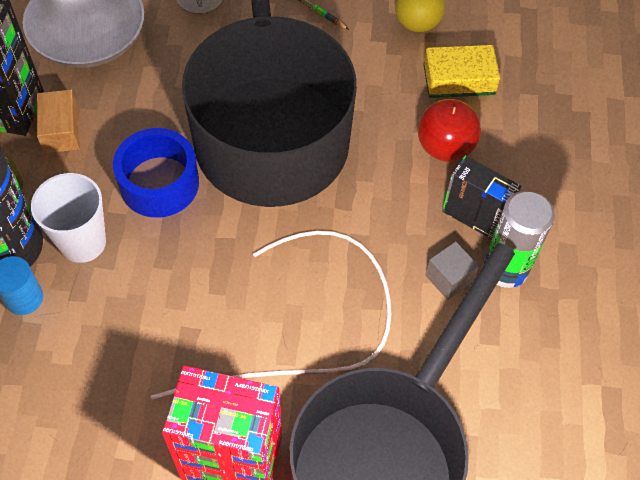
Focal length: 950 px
In this image, the depth of the box at (223, 427) is roughly 0.84 m.
The distance from the camera to the block at (57, 121) is 1.15 m.
For the bowl at (82, 29) versus the cup at (69, 212), the deeper object is the bowl.
The range from the camera to the spot at (413, 392) is 0.96 m.
The spot at (238, 197) appears at a camera distance of 1.14 m.
Relative to the camera, the spot at (10, 106) sits at a depth of 1.13 m.
